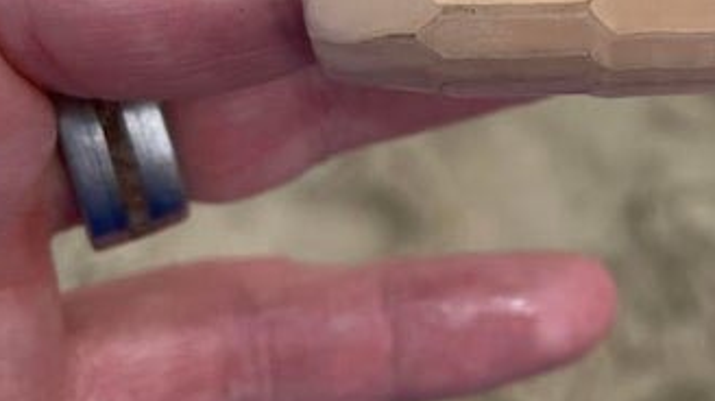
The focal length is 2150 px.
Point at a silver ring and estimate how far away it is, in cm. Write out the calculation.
Position in the image: (120, 168)
Edge pixels: (79, 99), (151, 234)
Size in pixels = sqrt((151 - 79)**2 + (234 - 99)**2) = 153 px
Real size ~ 1.2 cm
Distance from the camera = focal length * real size / size in pixels = 2150 * 1.2 / 153 = 16.9 cm
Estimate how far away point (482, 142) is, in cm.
22.6
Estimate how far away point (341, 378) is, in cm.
19.1
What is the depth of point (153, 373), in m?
0.18
